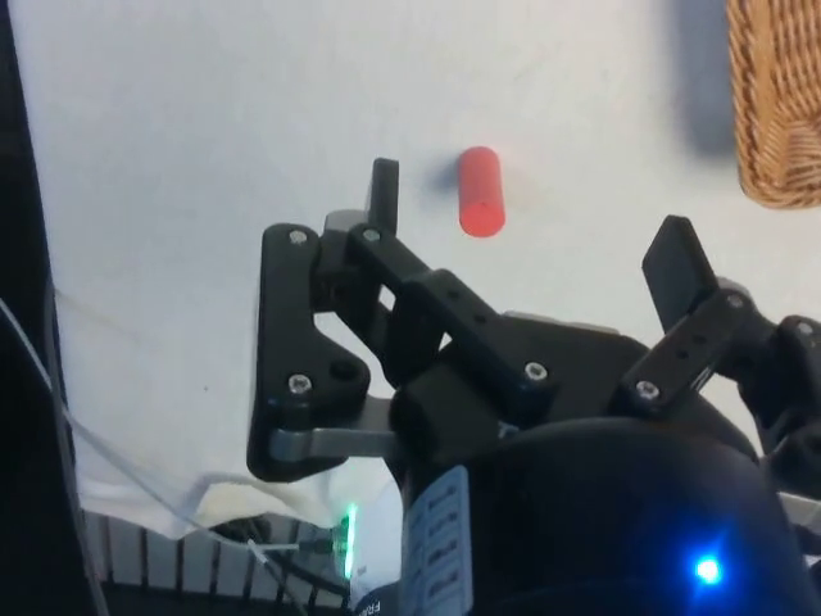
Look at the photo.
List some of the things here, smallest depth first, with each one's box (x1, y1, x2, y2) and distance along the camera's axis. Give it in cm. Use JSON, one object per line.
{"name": "brown wicker basket", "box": [727, 0, 821, 208], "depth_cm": 45.3}
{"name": "red cylinder", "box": [458, 146, 505, 237], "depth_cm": 47.5}

